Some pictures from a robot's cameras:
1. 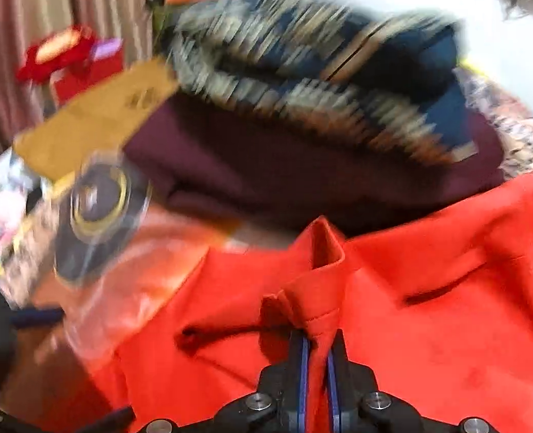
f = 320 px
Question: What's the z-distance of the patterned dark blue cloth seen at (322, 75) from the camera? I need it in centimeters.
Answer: about 17.4 cm

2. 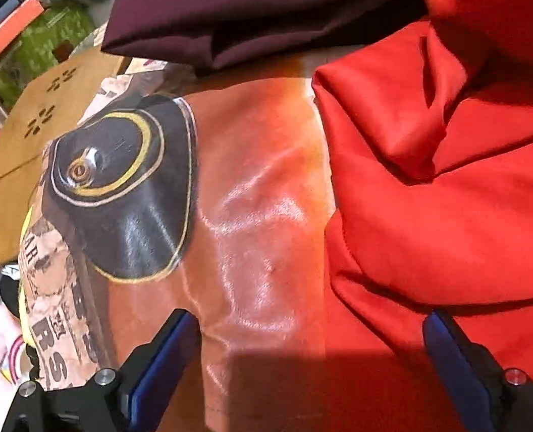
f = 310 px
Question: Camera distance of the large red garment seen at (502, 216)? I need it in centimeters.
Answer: about 9.4 cm

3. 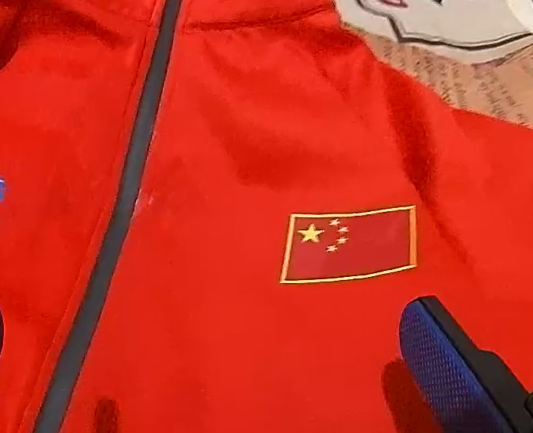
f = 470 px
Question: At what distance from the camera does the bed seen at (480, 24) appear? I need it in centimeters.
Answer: about 37.4 cm

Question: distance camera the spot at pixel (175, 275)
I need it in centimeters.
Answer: about 20.2 cm

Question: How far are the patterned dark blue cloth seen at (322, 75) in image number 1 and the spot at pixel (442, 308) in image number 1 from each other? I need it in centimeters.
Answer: about 15.2 cm

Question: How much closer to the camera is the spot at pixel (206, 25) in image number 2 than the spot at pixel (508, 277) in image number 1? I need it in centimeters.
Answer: 2.4 cm

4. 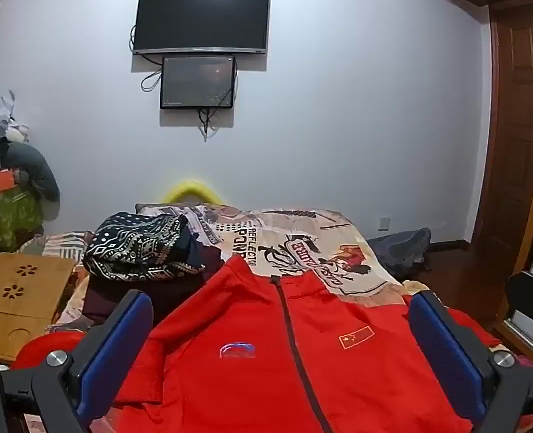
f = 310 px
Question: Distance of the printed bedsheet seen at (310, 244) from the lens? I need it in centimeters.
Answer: about 94.2 cm

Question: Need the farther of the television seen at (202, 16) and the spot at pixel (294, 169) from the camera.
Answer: the spot at pixel (294, 169)

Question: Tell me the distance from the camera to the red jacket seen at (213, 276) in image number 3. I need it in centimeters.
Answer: about 20.1 cm

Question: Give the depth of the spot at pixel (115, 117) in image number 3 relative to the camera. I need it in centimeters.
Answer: about 24.5 cm

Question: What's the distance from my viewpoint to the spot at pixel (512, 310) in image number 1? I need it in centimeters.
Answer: about 14.9 cm

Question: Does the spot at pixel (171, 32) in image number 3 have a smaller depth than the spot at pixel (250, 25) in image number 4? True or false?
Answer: true

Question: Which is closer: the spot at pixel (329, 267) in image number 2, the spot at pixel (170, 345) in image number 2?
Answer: the spot at pixel (170, 345) in image number 2

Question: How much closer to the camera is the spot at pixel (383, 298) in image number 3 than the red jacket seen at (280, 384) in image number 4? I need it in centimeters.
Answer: 21.4 cm

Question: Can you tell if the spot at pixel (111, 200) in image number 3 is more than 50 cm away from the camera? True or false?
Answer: false

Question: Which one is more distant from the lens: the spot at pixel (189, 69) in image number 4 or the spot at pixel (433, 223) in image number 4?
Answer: the spot at pixel (433, 223) in image number 4

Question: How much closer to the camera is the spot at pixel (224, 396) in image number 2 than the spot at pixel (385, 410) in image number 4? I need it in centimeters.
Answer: 20.4 cm

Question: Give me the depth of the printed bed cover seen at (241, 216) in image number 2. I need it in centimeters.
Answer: about 13.2 cm

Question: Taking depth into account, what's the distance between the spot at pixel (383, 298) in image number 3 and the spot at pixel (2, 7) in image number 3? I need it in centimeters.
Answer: about 27.6 cm

